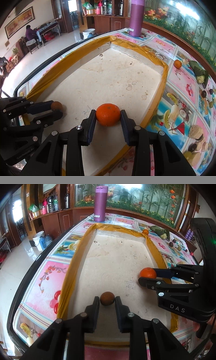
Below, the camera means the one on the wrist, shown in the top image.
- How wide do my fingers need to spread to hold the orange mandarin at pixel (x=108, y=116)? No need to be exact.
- It's about 33 millimeters across.
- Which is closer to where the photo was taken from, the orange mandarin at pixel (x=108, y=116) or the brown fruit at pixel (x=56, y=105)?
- The orange mandarin is in front.
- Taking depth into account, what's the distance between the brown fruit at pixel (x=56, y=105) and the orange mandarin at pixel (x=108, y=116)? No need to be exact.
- Around 94 millimeters.
